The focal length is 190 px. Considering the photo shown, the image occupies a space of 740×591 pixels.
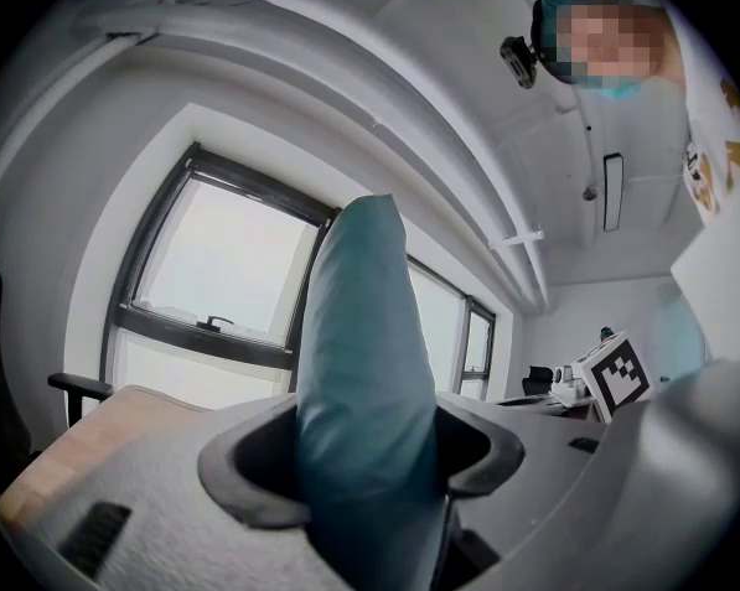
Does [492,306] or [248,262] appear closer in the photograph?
[248,262]

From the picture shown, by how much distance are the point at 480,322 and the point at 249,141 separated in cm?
290.2

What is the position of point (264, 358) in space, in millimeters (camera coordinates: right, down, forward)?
(-517, 311, 814)

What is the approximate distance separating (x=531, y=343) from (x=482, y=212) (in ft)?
9.239

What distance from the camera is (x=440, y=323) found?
5.950ft

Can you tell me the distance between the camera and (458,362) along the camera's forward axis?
189.0 centimetres

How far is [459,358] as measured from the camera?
189.4cm

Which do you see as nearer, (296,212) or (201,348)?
(201,348)

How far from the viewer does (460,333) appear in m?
1.971

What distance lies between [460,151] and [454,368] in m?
1.954

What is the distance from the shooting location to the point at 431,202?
1.196m

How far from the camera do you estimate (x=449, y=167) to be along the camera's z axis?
867 millimetres

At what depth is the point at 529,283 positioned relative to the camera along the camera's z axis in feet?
6.216

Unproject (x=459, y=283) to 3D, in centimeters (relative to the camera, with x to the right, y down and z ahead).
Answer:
(90.3, -12.9, 180.3)

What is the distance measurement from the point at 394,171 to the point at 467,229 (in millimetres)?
747

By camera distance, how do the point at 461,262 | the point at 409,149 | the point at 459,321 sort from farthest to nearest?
1. the point at 459,321
2. the point at 461,262
3. the point at 409,149

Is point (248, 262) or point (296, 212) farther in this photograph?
point (296, 212)

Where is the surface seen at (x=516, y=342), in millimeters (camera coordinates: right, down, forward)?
(2221, 696, 2396)

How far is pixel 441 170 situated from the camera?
89.7 cm

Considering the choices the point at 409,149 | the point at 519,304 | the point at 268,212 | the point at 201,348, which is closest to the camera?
the point at 201,348

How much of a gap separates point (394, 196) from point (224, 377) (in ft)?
4.312

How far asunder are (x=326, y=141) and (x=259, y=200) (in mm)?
455

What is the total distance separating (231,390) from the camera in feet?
2.366
